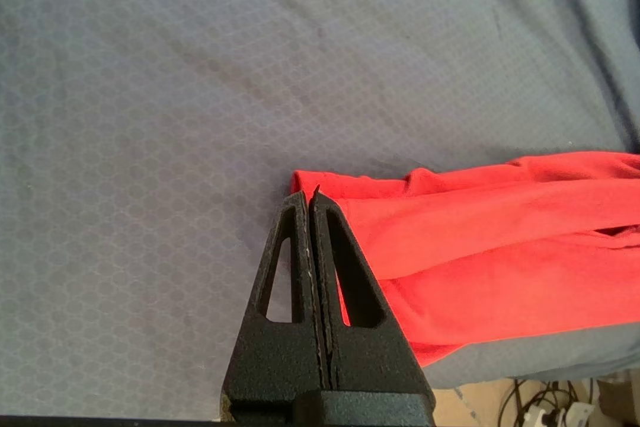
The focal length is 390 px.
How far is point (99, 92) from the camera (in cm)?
18.1
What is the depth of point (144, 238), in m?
0.187
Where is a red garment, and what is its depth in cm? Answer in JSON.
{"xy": [505, 245], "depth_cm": 26.3}
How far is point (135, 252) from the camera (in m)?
0.185
